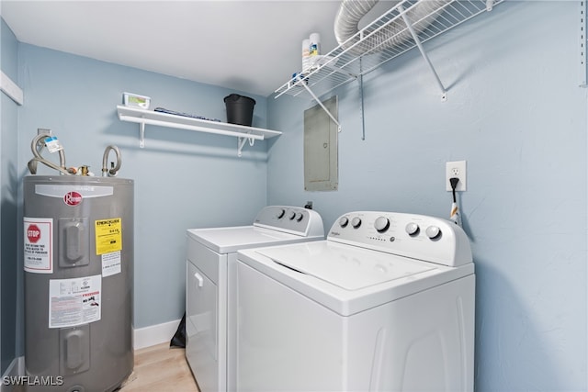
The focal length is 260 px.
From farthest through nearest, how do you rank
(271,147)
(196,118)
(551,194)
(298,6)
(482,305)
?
(271,147)
(196,118)
(298,6)
(482,305)
(551,194)

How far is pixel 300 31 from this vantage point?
1.54 m

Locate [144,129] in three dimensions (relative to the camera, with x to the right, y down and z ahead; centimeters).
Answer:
(-115, -51, 204)

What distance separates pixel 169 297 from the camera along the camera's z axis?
2.15 m

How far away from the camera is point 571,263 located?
83cm

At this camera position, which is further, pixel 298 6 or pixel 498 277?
pixel 298 6

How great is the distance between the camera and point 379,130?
1.48m

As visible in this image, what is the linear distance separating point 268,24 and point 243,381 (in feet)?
5.92

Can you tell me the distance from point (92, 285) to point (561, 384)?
203 cm

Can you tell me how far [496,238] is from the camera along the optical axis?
1.00 meters

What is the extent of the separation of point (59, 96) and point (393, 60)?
2135 mm

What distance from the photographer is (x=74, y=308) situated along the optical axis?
1.38 metres

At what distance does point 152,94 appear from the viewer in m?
2.08

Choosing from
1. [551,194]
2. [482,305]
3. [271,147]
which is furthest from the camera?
[271,147]

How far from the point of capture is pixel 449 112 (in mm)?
1154

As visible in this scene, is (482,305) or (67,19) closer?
(482,305)

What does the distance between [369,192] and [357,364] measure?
1.01 m

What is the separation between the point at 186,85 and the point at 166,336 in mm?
2059

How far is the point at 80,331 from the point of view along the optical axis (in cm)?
140

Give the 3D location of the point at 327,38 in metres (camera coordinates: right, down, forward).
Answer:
(0.20, -0.94, 1.58)

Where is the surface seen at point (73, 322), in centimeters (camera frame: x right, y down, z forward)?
(-115, 66, 138)

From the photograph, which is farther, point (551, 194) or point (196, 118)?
point (196, 118)

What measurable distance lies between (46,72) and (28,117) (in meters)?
0.33
